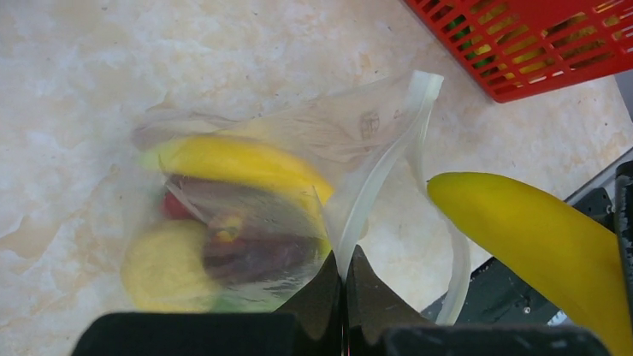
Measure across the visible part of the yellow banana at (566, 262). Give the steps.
True span ≈ 3.3 cm
Opposite edges: (538, 291), (602, 228)
Span in pixels = sqrt((602 - 538)^2 + (291 - 228)^2) = 90 px
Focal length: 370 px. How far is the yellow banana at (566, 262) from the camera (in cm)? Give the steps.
Distance = focal length * true span / span in pixels = 370 * 3.3 / 90 = 13.6 cm
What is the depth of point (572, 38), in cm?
34.9
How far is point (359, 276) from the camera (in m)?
0.108
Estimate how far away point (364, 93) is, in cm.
40.4
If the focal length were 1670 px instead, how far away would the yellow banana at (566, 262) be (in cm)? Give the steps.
Distance = focal length * true span / span in pixels = 1670 * 3.3 / 90 = 61.2 cm
